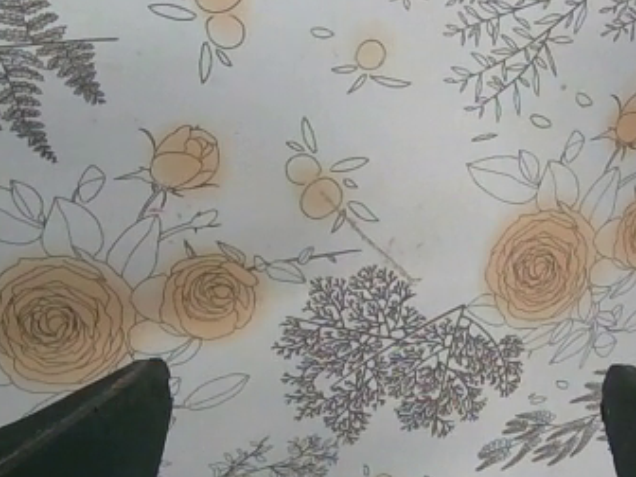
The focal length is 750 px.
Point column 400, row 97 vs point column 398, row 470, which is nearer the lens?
Point column 400, row 97
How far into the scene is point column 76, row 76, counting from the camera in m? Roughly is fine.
Around 0.19 m
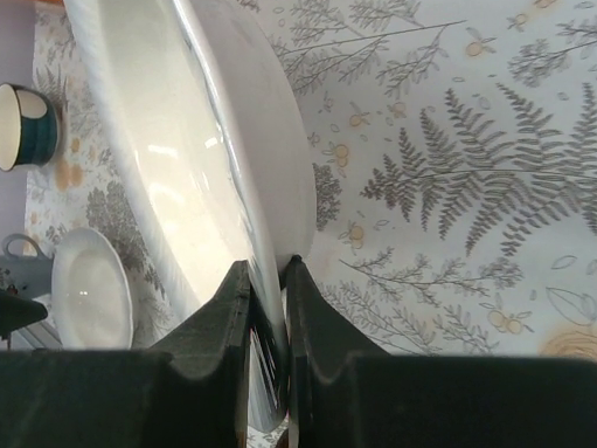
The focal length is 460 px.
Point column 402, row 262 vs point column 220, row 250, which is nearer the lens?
Point column 220, row 250
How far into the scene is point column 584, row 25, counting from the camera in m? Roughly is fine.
Around 0.24 m
